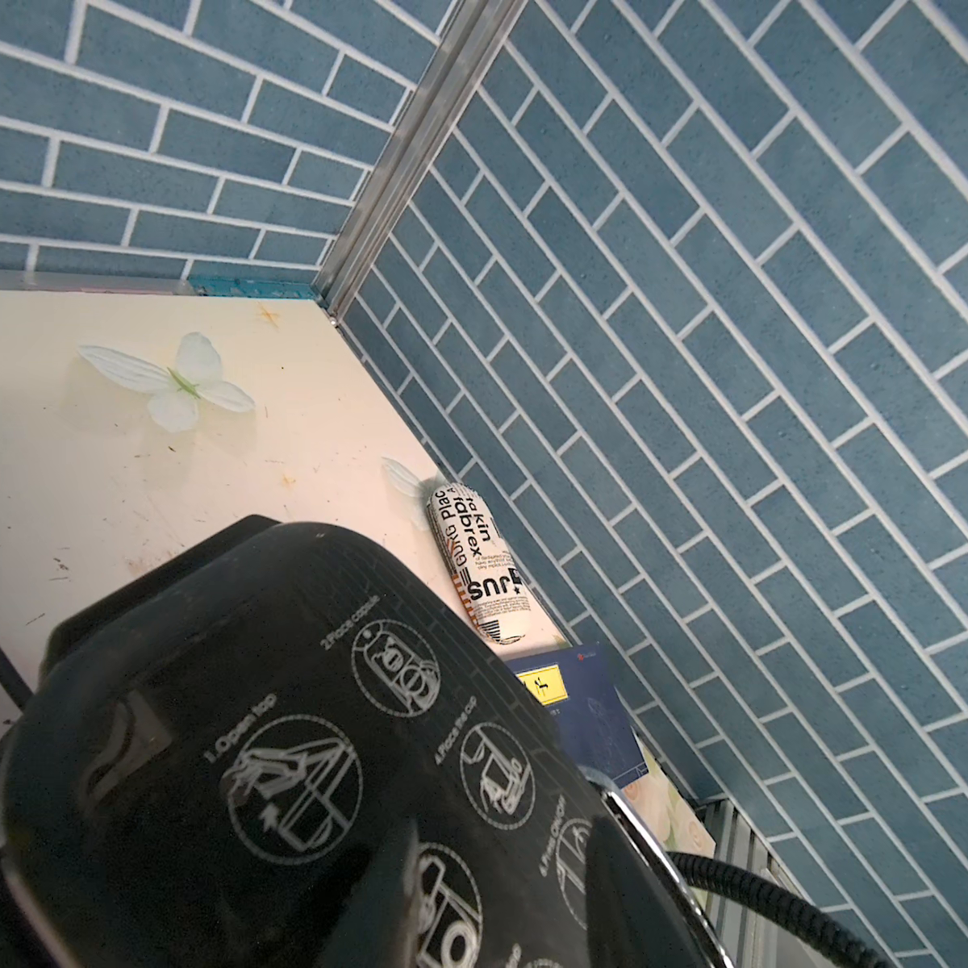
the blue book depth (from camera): 52.6cm
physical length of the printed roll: 15.5cm
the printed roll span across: 6.3cm
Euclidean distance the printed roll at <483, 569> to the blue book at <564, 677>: 13.0cm
